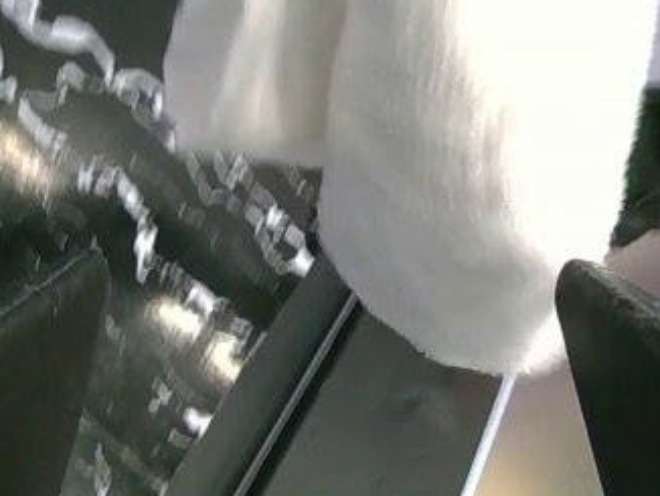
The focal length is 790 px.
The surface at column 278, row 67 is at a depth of 5.6 inches.
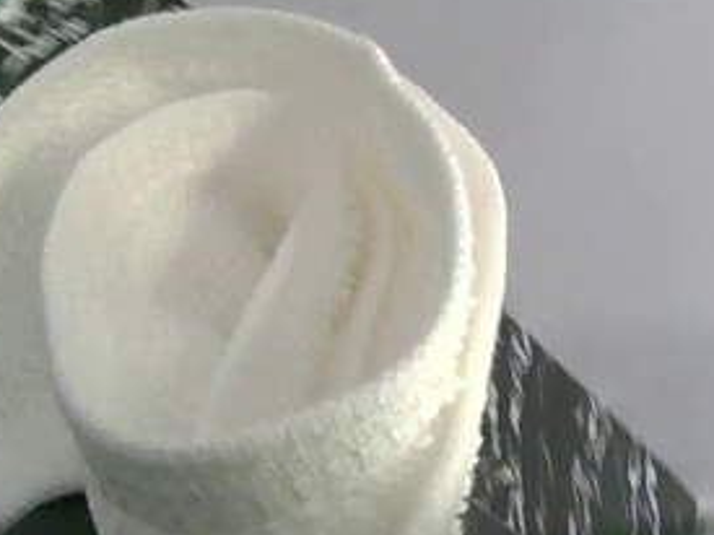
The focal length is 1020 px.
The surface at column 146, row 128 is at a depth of 4.1 inches.
